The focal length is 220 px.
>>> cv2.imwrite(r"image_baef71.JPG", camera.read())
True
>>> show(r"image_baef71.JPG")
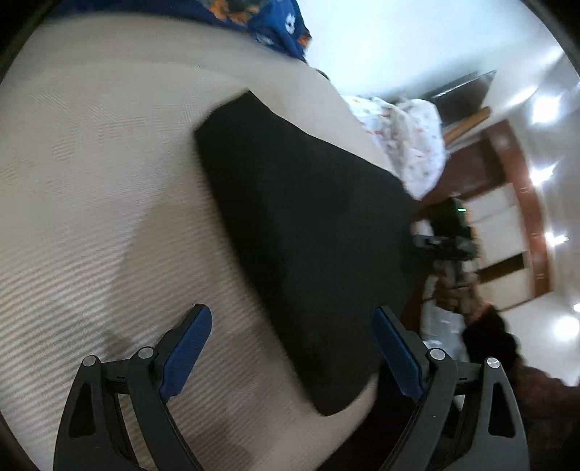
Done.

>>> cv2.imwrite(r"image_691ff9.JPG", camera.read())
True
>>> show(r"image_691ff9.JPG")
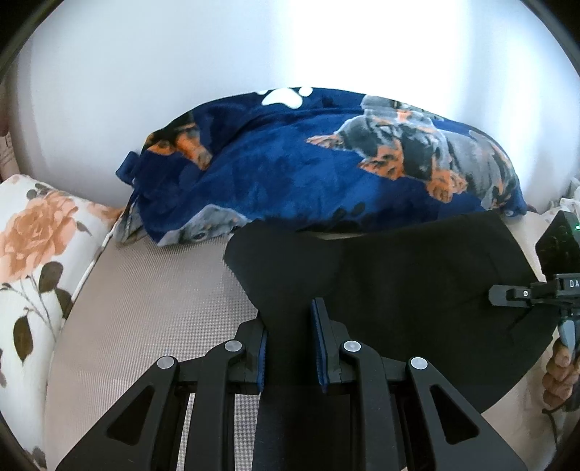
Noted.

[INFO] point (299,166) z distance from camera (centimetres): 23.8
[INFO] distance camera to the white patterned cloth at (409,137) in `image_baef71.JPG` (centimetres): 83.1
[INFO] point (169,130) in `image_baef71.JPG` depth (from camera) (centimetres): 12.5
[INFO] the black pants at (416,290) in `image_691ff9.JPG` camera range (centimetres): 13.3
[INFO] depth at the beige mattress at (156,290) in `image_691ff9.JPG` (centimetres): 21.1
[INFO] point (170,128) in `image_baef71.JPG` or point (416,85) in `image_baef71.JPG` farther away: point (416,85) in `image_baef71.JPG`
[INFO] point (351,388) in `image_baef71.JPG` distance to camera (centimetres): 13.6
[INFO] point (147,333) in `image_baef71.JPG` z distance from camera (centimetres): 8.3
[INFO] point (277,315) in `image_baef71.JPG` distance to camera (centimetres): 13.4
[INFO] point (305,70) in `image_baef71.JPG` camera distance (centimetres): 43.3
